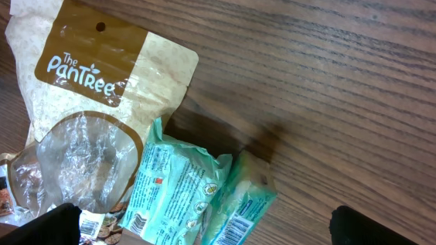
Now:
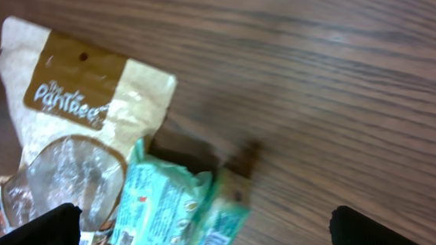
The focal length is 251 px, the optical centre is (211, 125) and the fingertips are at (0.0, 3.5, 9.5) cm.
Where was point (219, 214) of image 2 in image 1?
[245, 197]
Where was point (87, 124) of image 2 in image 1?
[103, 100]
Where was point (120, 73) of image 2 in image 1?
[139, 47]
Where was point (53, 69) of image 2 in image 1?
[68, 40]
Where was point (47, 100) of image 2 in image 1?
[61, 73]
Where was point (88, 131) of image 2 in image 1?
[103, 108]
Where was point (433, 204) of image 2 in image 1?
out of view
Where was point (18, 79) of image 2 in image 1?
[29, 49]
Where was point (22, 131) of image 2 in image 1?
[32, 104]
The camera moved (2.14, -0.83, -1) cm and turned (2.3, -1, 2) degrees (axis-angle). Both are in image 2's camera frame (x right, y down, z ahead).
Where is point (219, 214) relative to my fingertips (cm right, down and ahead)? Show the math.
Same point in image 1: (245, 197)
Lens distortion: small
Without the rotation = (245, 197) rotated by (-2.3, 1, -2) degrees = (253, 207)
Parallax in x = 253 - 219 = 34 px
Pixels from centre = 253 - 211 = 42 px
Depth = (focal length * move right - pixels from centre * move ahead) / parallax = (251 * 2.14 - 42 * (-1)) / 34 = (537.14 - (-42)) / 34 = 579.14 / 34 = 17.0 cm
Right of the camera = (x - centre x) * depth / focal length = (219 - 211) * 17.0 / 251 = 0.5 cm
Down from the camera = (y - centre y) * depth / focal length = (214 - 125) * 17.0 / 251 = 6.0 cm
From the fingertips = (right, down, depth) - fingertips = (0.5, 6.0, 17.0) - (0.0, 3.5, 9.5) = (0.5, 2.5, 7.5) cm
Between the fingers? no
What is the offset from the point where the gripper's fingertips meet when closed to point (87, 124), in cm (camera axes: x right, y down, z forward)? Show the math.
Same point in image 1: (103, 100)
Lens distortion: small
Without the rotation = (103, 100) rotated by (-2.3, 1, -2) degrees = (108, 114)
Parallax in x = 108 - 87 = 21 px
Pixels from centre = 108 - 211 = -103 px
Depth = (focal length * move right - pixels from centre * move ahead) / parallax = (251 * 2.14 - (-103) * (-1)) / 21 = (537.14 - 103) / 21 = 434.14 / 21 = 20.7 cm
Right of the camera = (x - centre x) * depth / focal length = (87 - 211) * 20.7 / 251 = -10.2 cm
Down from the camera = (y - centre y) * depth / focal length = (124 - 125) * 20.7 / 251 = -0.1 cm
From the fingertips = (right, down, depth) - fingertips = (-10.2, -0.1, 20.7) - (0.0, 3.5, 9.5) = (-10.2, -3.6, 11.2) cm
Between the fingers? no
